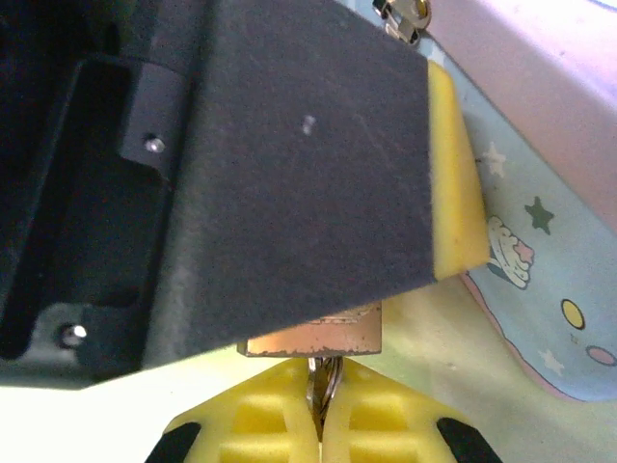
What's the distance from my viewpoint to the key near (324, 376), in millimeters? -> Estimated at 80 millimeters.
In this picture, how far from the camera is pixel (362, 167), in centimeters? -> I'd say 4.9 centimeters.
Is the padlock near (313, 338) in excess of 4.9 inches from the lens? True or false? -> False.
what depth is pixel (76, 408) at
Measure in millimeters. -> It's roughly 108 millimeters from the lens.
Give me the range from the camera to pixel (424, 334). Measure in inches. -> Its depth is about 4.1 inches.
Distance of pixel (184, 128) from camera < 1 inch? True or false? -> False.
